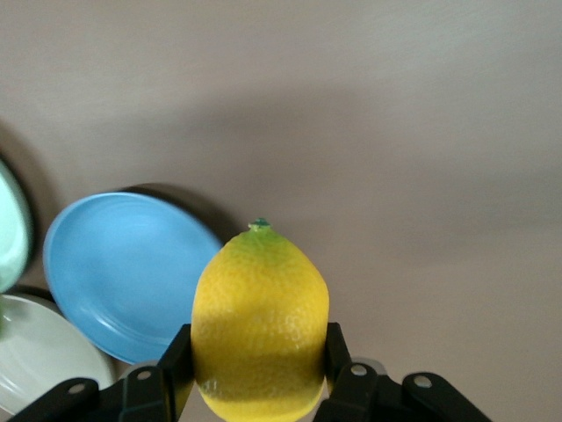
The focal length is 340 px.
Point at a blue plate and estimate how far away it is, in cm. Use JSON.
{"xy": [126, 254], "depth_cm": 33.8}
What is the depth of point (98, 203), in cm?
31.1
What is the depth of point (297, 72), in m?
0.256
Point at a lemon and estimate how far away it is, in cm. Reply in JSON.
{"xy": [260, 316], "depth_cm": 12.6}
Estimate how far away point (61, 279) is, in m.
0.346
